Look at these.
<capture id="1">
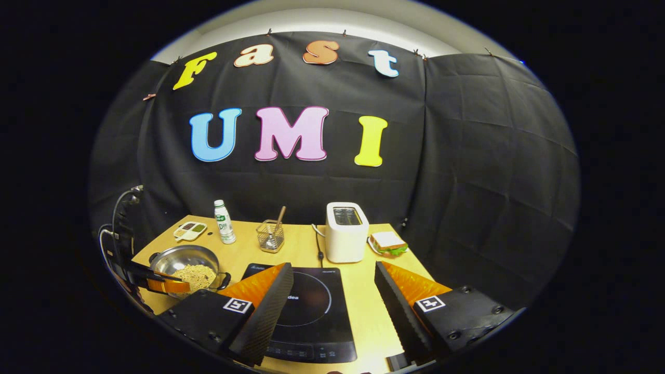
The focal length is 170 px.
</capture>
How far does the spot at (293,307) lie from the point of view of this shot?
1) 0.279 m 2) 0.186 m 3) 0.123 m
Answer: 1
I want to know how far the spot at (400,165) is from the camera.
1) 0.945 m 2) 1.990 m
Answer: 1
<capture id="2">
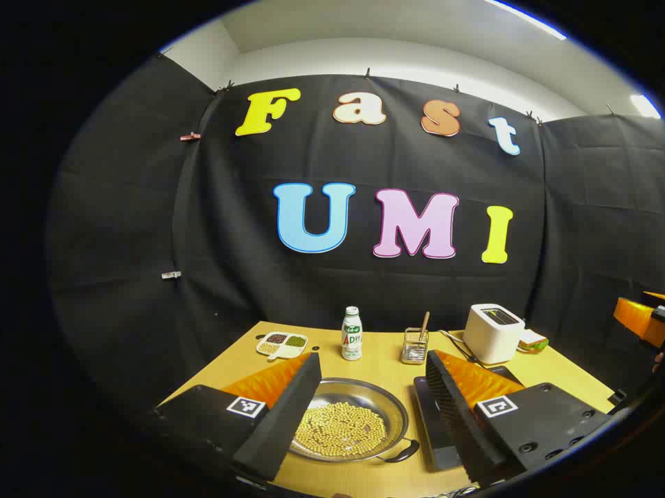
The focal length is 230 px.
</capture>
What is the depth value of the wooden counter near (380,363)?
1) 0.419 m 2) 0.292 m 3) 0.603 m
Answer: 3
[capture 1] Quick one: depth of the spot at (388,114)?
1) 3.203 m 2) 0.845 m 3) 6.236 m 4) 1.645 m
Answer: 2
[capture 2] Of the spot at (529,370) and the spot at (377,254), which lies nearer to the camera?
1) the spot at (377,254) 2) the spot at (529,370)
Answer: 2
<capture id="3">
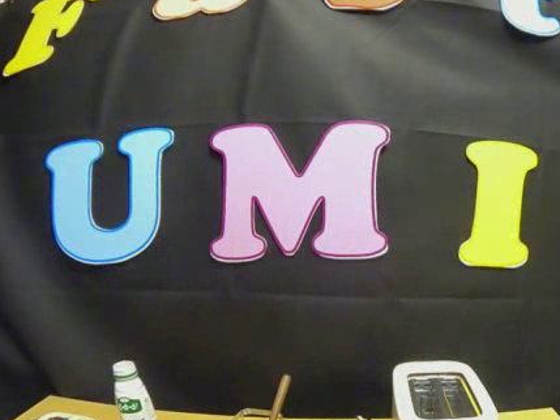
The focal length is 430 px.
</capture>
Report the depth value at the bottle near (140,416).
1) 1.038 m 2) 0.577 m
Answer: 2
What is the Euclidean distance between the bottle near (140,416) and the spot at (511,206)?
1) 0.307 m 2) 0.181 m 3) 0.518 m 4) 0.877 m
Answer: 4
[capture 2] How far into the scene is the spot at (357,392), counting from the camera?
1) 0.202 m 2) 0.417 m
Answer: 2
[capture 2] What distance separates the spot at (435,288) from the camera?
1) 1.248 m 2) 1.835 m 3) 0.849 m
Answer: 3
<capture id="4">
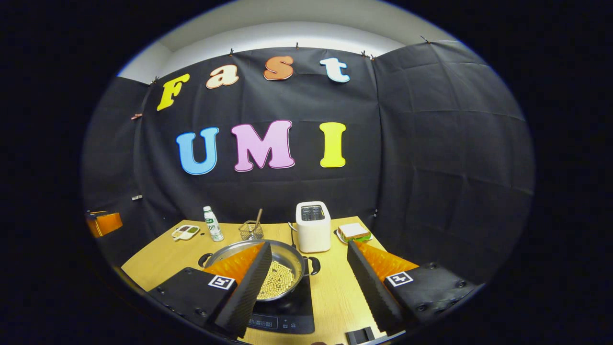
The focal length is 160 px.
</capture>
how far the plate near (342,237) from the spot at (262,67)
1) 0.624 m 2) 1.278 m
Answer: 2
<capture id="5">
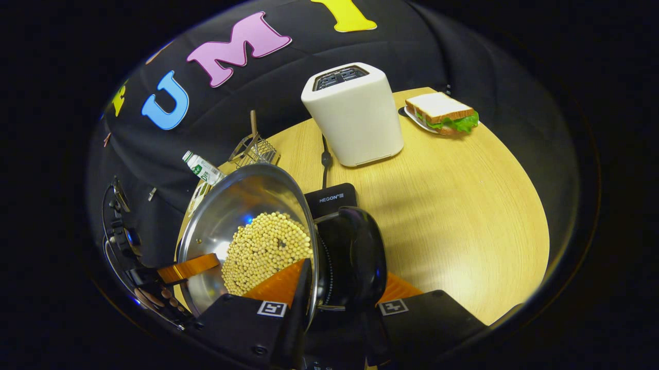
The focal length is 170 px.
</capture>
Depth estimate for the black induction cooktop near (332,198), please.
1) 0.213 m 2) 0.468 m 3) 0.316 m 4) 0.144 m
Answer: 1
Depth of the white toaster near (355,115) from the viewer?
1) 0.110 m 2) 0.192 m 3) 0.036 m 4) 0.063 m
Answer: 2
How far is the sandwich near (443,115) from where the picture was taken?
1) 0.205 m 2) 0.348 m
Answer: 1
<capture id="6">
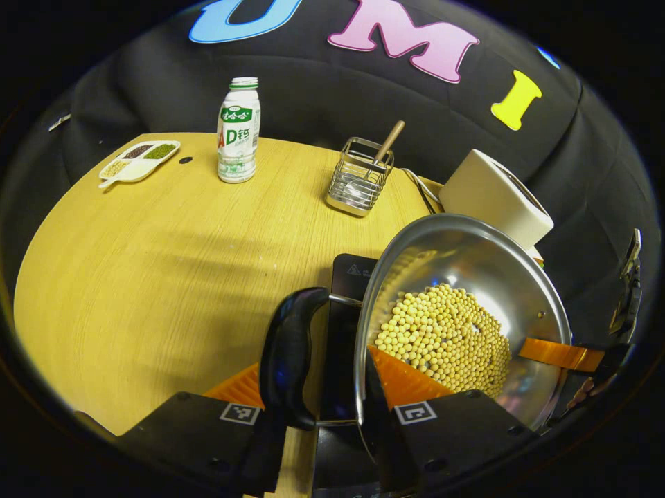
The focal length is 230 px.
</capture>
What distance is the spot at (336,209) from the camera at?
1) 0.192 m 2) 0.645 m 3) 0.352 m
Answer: 3
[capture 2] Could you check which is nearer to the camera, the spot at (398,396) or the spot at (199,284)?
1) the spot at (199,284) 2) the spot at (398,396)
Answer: 2
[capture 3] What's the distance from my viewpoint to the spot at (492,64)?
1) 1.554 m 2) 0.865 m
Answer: 2
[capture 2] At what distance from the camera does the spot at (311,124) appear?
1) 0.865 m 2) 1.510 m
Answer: 1
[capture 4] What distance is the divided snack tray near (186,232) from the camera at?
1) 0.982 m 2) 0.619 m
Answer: 2
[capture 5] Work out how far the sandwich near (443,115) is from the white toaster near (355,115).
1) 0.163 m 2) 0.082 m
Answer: 1
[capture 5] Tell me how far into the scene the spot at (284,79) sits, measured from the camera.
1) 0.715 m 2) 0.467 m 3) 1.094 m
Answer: 2
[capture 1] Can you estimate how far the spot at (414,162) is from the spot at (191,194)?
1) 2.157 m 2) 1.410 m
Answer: 2
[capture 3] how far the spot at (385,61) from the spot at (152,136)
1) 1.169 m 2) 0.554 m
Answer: 2
